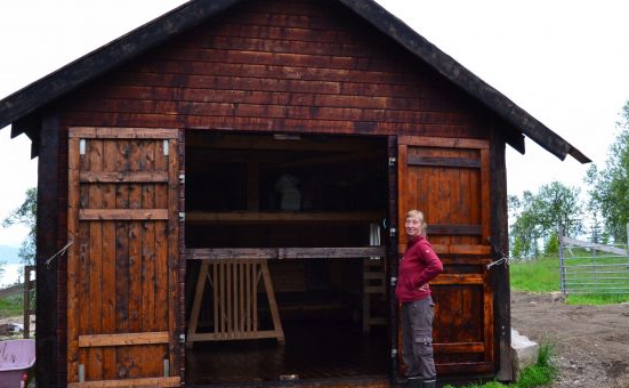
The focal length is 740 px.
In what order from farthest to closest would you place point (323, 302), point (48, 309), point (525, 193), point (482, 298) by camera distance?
point (525, 193)
point (323, 302)
point (482, 298)
point (48, 309)

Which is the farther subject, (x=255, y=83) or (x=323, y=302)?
(x=323, y=302)

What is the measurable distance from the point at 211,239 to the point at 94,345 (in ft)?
19.3

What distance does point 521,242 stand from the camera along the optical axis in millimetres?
52948

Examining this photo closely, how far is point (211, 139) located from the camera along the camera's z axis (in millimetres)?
9397

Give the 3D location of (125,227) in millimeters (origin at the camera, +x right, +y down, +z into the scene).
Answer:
(-1788, 317, 6945)

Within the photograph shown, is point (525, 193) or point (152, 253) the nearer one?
point (152, 253)

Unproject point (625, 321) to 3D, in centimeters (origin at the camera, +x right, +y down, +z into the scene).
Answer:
(536, 220, 1275)

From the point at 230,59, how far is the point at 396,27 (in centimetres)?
172

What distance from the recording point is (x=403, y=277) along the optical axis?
6.86 meters

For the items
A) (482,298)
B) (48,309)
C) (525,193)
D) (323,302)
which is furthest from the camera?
(525,193)

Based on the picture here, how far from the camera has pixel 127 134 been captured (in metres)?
6.97

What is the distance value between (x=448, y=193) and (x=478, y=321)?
4.66ft

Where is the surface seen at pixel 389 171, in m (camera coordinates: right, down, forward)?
(0.80, -0.24, 7.78)

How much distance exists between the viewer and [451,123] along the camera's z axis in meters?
8.00

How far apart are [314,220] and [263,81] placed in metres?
3.53

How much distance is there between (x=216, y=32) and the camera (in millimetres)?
7310

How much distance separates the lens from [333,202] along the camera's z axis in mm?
13331

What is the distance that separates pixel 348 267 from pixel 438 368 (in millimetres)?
5341

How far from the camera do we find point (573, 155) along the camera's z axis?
26.6ft

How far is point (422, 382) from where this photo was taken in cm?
673

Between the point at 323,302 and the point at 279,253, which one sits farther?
the point at 323,302

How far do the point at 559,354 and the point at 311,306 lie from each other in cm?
431
